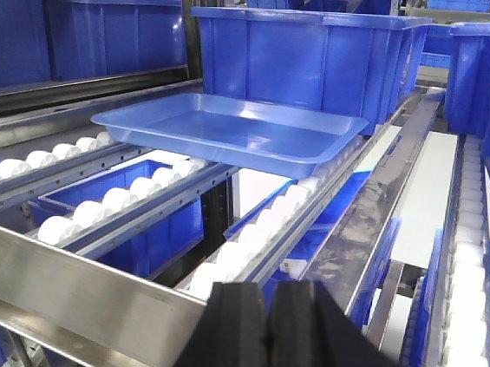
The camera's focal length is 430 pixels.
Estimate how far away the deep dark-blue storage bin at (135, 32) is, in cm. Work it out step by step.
Physical span ~ 26.6 cm
Endpoints: (51, 40), (182, 28)
Apparent span = sqrt((182 - 51)**2 + (40 - 28)**2) = 132 px
Distance from the camera = focal length * physical span / apparent span = 430 * 26.6 / 132 = 86.7 cm
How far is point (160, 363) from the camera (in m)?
0.28
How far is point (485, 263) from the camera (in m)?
0.37
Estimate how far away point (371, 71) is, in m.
0.65
